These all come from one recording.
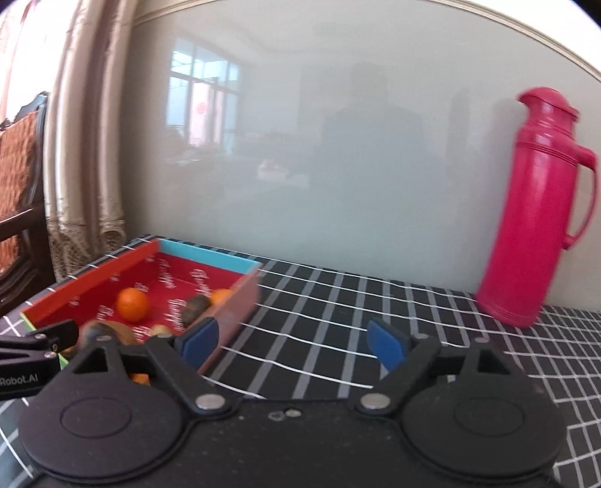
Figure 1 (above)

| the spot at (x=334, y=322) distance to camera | 34 cm |
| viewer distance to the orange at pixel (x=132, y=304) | 27 cm |
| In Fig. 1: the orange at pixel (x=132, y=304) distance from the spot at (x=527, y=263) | 54 cm |
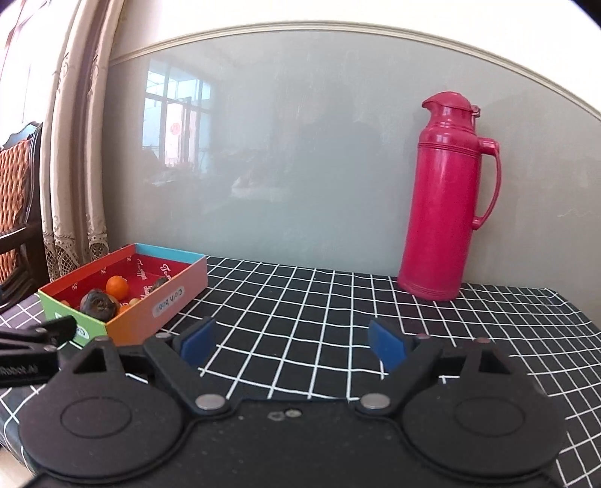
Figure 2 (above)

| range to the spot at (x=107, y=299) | 28 cm |
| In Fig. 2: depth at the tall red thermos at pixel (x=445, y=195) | 43 cm |
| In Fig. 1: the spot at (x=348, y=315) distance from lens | 36 cm |
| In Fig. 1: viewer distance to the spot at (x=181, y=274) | 38 cm |
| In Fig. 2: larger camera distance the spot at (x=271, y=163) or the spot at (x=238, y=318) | the spot at (x=271, y=163) |
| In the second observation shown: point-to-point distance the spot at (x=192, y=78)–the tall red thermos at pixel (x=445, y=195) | 62 cm |
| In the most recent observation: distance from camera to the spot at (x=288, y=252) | 63 cm |
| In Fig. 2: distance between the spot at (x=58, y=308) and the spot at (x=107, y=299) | 7 cm |
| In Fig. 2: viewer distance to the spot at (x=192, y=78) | 55 cm |
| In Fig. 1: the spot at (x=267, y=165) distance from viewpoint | 49 cm |
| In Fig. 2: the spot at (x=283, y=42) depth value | 49 cm |
